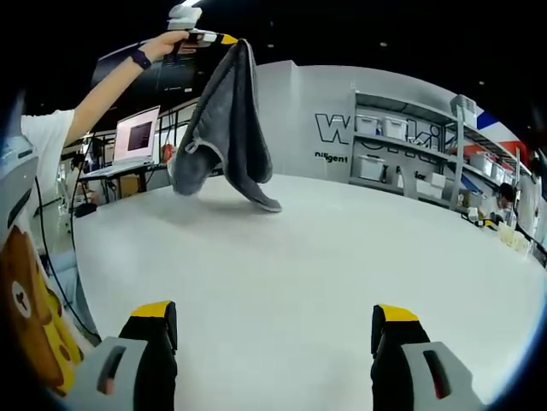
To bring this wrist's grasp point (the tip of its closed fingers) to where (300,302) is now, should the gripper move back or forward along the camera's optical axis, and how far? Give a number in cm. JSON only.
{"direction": "forward", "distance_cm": 5.0}

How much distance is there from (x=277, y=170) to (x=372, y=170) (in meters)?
1.51

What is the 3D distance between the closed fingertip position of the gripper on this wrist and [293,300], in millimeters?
62

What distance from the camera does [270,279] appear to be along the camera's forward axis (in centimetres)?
21.3

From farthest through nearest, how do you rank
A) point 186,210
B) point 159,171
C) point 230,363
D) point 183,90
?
point 159,171, point 183,90, point 186,210, point 230,363

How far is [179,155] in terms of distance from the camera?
1.074ft

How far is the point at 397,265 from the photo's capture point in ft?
0.79

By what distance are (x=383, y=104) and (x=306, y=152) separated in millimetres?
1482

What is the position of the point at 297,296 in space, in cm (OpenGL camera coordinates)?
(2.5, -8.6, -18.7)

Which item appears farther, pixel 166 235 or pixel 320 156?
pixel 320 156

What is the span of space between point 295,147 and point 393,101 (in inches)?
65.65

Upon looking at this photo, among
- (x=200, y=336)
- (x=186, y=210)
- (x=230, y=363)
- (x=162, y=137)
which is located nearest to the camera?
(x=230, y=363)

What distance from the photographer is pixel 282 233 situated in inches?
13.33

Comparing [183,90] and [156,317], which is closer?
[156,317]

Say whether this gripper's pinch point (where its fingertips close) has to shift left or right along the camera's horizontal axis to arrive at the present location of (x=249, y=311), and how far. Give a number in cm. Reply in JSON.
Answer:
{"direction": "left", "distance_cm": 3.7}

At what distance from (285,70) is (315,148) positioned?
1.47 m

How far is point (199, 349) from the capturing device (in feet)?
0.37

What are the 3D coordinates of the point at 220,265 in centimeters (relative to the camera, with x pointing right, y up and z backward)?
(-7.4, -6.3, -23.2)

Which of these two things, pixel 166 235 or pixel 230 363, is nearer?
pixel 230 363

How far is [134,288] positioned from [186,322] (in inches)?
3.69

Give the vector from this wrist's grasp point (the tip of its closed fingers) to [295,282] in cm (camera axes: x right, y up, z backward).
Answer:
(1.3, -2.1, -8.2)

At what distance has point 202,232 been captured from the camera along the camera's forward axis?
1.065ft

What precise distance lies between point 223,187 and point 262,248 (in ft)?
1.72

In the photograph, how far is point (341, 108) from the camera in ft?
7.56

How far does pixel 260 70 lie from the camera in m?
2.35

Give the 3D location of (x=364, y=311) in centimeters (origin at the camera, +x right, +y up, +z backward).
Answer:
(9.7, -9.9, -16.0)

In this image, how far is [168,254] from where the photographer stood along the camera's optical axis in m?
0.24
